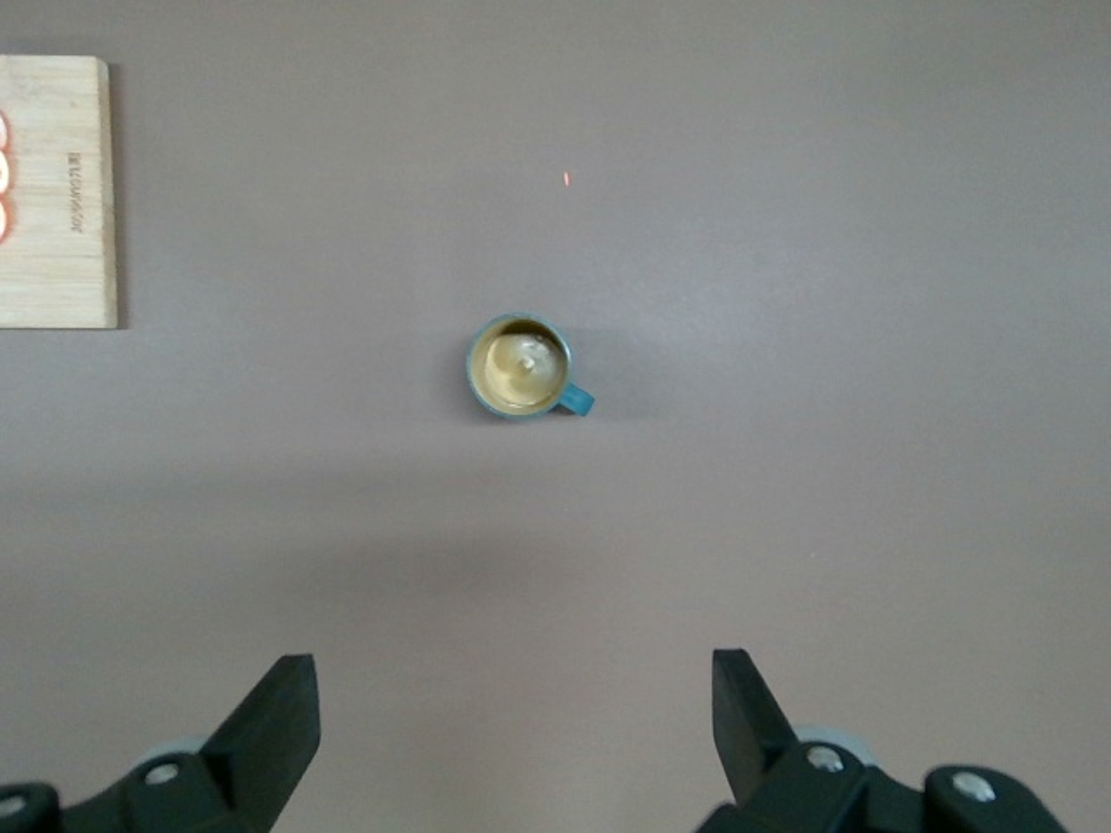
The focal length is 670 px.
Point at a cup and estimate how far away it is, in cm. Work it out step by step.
Position in the image: (518, 356)
Endpoints: (467, 369), (571, 363)
Span in the image = √((571 − 467)² + (369 − 363)²) = 104 px
True span ≈ 9.2 cm
Distance = focal length × true span / span in the image = 670 × 9.2 / 104 = 59.3 cm
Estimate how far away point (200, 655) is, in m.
0.645
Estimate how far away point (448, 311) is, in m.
0.616
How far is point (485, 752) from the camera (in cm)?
64.7
